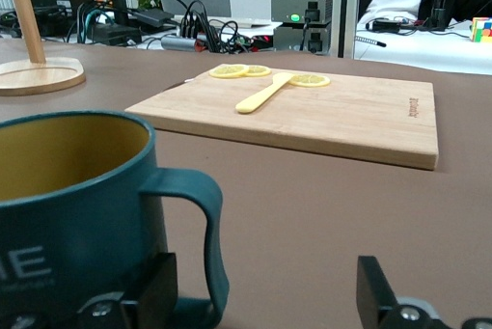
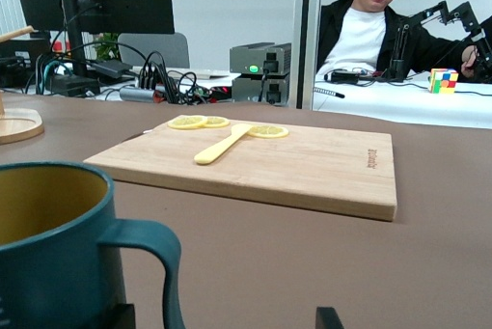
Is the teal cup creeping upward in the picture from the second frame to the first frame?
yes
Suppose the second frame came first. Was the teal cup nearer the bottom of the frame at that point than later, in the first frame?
yes
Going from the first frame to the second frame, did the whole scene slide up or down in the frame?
down
